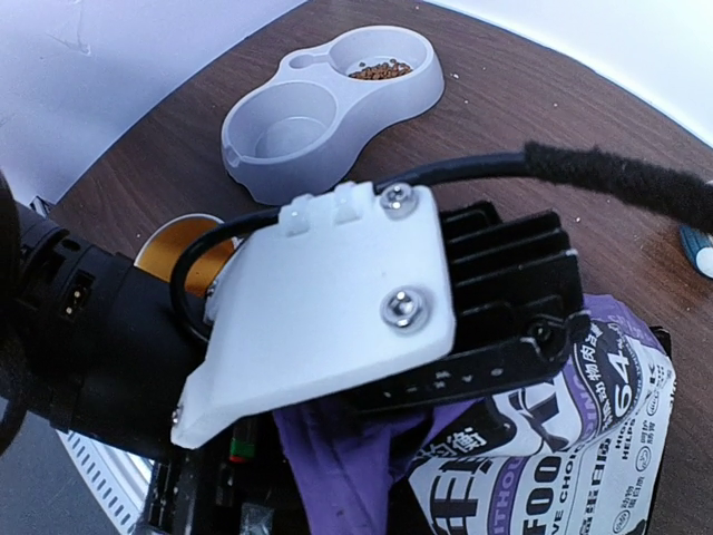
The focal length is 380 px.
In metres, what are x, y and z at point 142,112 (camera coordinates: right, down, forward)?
(-0.357, -0.248, 0.508)

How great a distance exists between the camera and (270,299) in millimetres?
73

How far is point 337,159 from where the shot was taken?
0.379m

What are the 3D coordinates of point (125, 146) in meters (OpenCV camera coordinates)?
(-0.354, -0.177, 0.471)

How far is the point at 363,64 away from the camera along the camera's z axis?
463 millimetres

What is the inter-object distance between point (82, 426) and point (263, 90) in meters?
0.411

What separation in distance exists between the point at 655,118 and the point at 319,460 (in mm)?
605

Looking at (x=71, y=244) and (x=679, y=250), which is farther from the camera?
(x=679, y=250)

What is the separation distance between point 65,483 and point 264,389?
426mm

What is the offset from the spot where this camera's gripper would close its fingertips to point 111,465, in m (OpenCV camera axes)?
(-0.249, 0.144, 0.189)

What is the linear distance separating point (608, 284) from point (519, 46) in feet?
1.293

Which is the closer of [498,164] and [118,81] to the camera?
[498,164]

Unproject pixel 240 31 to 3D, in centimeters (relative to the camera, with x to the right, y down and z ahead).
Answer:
(-21.6, -41.3, 56.0)

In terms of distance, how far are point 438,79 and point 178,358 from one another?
0.442 meters

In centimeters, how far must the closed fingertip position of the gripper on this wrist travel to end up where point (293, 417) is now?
3.6

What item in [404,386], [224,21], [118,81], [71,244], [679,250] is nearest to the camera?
[404,386]

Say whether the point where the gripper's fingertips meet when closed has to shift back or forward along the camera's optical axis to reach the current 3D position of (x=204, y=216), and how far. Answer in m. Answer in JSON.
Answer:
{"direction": "forward", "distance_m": 0.154}

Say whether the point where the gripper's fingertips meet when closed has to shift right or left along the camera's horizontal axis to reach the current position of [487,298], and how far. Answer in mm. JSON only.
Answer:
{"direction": "right", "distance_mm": 18}

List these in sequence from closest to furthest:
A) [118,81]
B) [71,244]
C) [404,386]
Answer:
[404,386], [71,244], [118,81]

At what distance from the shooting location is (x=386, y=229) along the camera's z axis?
0.070 m

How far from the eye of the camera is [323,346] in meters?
0.060

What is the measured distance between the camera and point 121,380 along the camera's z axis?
0.078m

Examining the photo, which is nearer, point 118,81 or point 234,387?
point 234,387

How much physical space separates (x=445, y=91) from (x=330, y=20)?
27.3 cm

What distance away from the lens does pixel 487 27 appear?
510 millimetres

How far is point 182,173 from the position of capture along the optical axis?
427 millimetres

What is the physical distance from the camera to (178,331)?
9.4 cm
